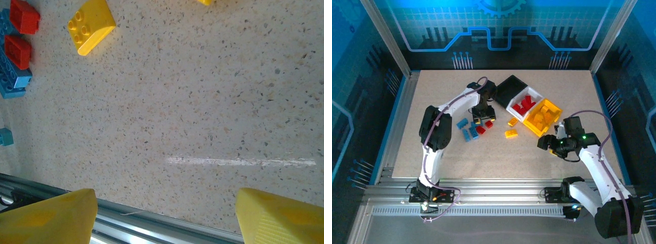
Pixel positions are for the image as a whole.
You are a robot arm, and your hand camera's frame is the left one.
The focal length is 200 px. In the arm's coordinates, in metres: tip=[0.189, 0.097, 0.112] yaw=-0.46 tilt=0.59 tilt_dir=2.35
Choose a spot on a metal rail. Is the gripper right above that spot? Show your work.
Metal rail: at (151, 224)
Going straight down, the gripper lands at: (226, 134)
Gap right in the image ≈ -0.092 m
Gap up in the image ≈ -0.147 m
Image right, in the arm's axes = (cos(yaw), sin(yaw)) = (cos(-0.46), sin(-0.46)) = (0.896, -0.444)
Image up, in the arm's axes = (-sin(yaw), cos(yaw)) = (0.444, 0.896)
Move = gap right × image right + gap up × image up = -0.092 × (0.896, -0.444) + (-0.147) × (0.444, 0.896) = (-0.148, -0.091) m
Target = tip + move = (0.189, 0.097) + (-0.148, -0.091) = (0.041, 0.006) m
Distance to move = √((-0.148)² + (-0.091)²) = 0.174 m
Lined up (within 0.02 m)? 0.174 ≥ 0.02, so no
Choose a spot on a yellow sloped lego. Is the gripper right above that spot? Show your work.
Yellow sloped lego: at (91, 25)
Going straight down, the gripper lands at: (226, 134)
Gap right in the image ≈ -0.141 m
Gap up in the image ≈ 0.103 m
Image right, in the arm's axes = (cos(yaw), sin(yaw)) = (cos(-0.46), sin(-0.46)) = (0.896, -0.444)
Image up, in the arm's axes = (-sin(yaw), cos(yaw)) = (0.444, 0.896)
Move = gap right × image right + gap up × image up = -0.141 × (0.896, -0.444) + 0.103 × (0.444, 0.896) = (-0.081, 0.155) m
Target = tip + move = (0.189, 0.097) + (-0.081, 0.155) = (0.108, 0.252) m
Distance to move = √((-0.081)² + 0.155²) = 0.175 m
Lined up (within 0.02 m)? 0.175 ≥ 0.02, so no
